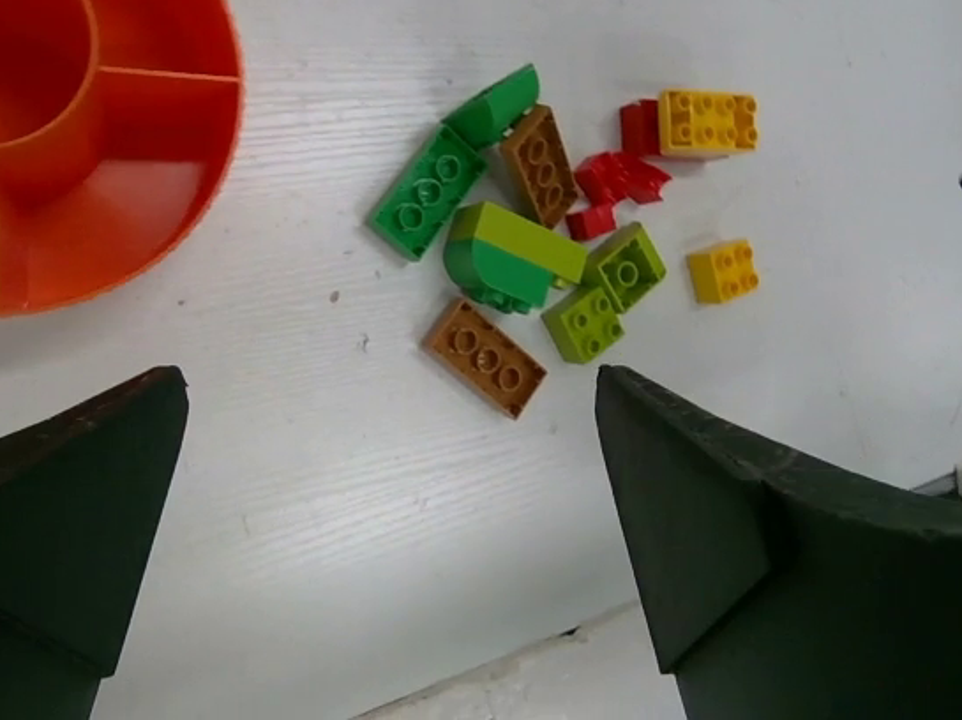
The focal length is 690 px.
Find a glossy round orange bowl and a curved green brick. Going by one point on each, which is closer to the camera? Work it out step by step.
Glossy round orange bowl: at (45, 66), depth: about 26.3 cm
Curved green brick: at (481, 120), depth: about 32.5 cm
Compare the depths: 26.3 < 32.5
Closer: glossy round orange bowl
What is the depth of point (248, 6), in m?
0.317
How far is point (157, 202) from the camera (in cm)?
28.5
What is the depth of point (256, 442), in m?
0.321
